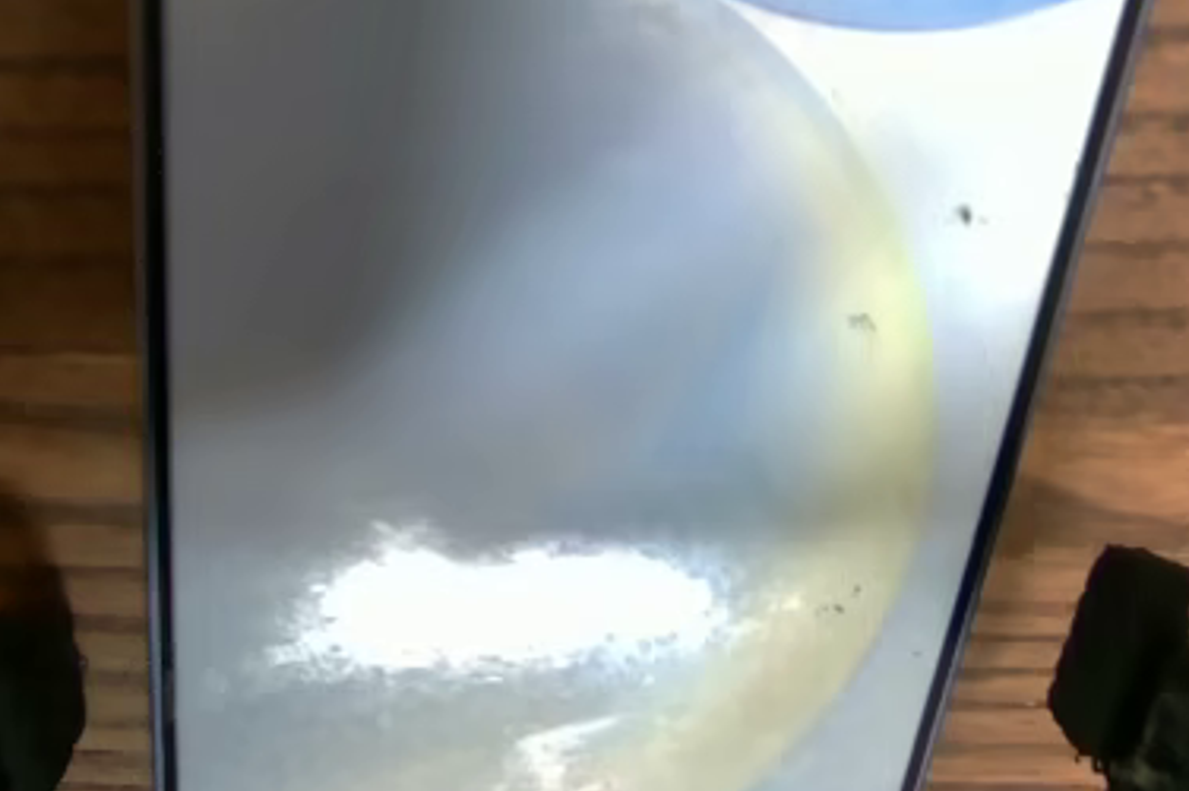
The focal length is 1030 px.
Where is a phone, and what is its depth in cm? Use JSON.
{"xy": [643, 14], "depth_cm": 7.4}
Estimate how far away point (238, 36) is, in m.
0.072
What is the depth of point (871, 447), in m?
0.089
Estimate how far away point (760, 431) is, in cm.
8.7
